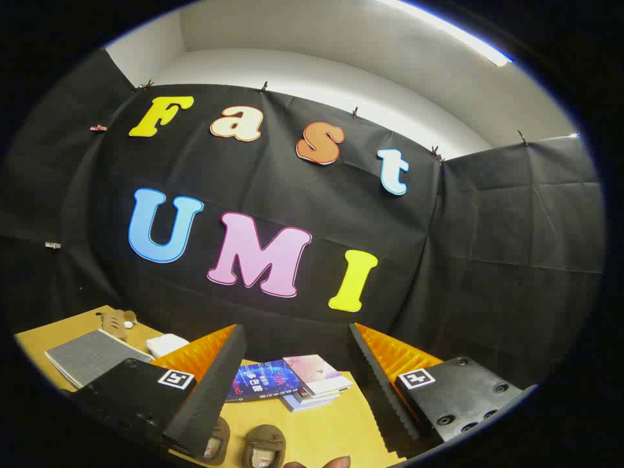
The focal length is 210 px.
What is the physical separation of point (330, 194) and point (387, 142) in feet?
1.577

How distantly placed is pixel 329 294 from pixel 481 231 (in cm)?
74.1

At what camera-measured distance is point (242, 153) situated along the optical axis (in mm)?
782

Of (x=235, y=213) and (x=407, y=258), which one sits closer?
(x=235, y=213)

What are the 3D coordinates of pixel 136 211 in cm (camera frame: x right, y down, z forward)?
(-71.8, -11.7, 65.9)

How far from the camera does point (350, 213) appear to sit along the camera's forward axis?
2.886 ft

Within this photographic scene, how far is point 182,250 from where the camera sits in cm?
70.4

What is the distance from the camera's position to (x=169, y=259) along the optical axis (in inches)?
27.11

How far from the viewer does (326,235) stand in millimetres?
846

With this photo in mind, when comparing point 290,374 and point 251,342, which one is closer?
point 290,374

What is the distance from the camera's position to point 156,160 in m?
0.688

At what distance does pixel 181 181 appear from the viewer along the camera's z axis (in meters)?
0.715

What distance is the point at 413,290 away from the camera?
90.4cm

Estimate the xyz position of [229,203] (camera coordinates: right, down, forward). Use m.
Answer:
(-0.310, -0.134, 0.760)

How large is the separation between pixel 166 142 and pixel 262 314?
0.959 metres

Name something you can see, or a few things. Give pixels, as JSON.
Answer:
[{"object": "small brown toy", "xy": [117, 320]}, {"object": "wooden table", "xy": [327, 429]}]

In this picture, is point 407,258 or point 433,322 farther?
point 407,258

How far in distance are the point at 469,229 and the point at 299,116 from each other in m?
0.968
